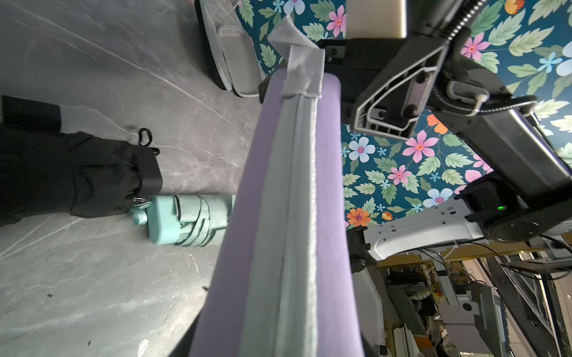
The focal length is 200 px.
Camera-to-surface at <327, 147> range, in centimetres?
8.8 cm

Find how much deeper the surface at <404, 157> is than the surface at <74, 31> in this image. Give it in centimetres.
44.0 cm

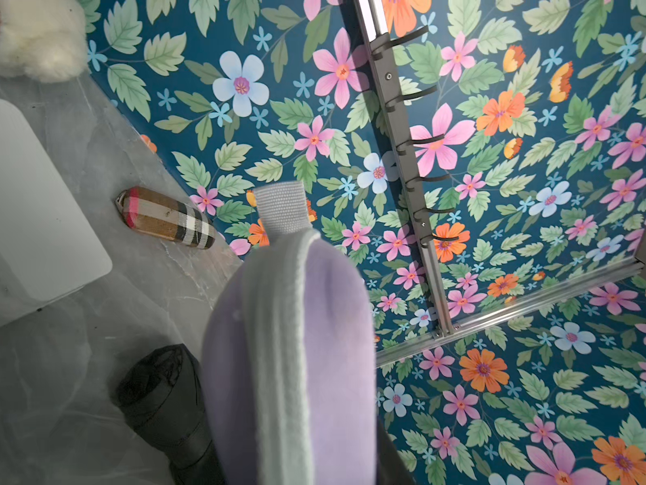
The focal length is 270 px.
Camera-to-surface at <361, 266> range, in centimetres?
69.4 cm

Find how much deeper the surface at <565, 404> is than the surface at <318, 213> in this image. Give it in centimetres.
11.5 cm

